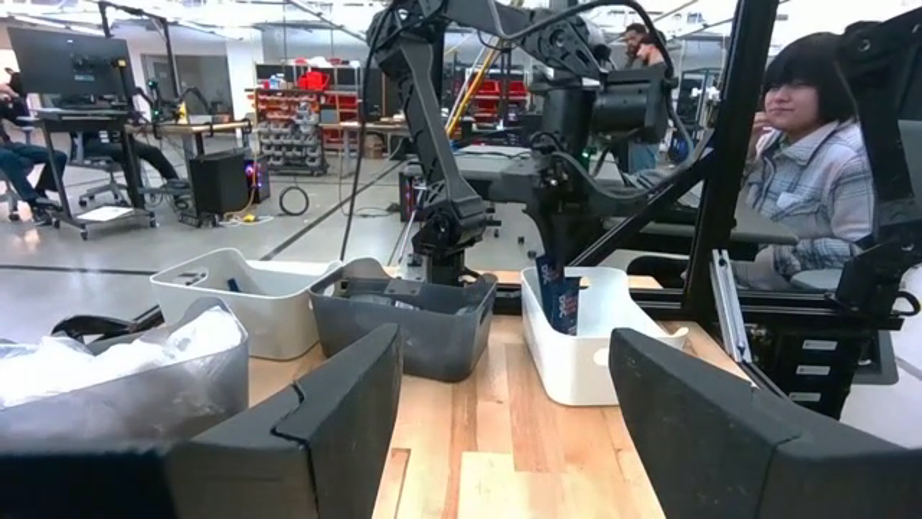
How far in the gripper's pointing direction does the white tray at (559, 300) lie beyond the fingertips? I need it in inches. 14.4 in
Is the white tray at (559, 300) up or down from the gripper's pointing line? down
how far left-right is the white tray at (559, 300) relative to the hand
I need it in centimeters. right 9.1 cm
